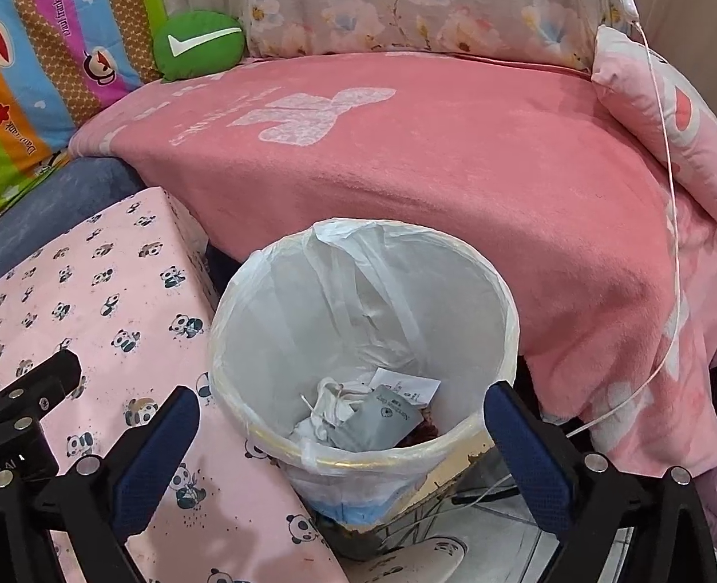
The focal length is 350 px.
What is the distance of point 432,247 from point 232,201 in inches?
13.72

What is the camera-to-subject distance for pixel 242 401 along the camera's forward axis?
0.753 ft

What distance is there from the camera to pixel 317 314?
0.41m

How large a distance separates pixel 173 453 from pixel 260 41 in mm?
1334

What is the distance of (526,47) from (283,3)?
74.5 cm

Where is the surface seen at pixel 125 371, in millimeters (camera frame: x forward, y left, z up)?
(265, 210, -73)

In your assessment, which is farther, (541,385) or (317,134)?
(317,134)

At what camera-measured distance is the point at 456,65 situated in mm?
687

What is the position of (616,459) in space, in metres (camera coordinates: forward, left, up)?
(0.332, -0.339, -0.215)

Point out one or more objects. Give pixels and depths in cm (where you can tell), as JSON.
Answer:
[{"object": "panda cloth", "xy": [112, 309], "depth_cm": 32.1}, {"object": "white lined bin", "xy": [455, 263], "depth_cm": 32.9}, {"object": "small pink pillow", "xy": [673, 126]}, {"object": "thin white cord", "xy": [672, 195]}]

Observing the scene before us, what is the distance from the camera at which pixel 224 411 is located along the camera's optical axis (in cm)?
23.0

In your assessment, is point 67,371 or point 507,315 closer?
point 67,371

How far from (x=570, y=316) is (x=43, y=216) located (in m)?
1.03

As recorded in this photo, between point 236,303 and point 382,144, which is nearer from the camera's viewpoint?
point 236,303

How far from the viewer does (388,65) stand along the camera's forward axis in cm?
72.2

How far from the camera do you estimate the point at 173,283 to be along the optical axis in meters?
0.34

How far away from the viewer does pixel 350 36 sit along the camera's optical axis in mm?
872

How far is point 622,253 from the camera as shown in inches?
10.75
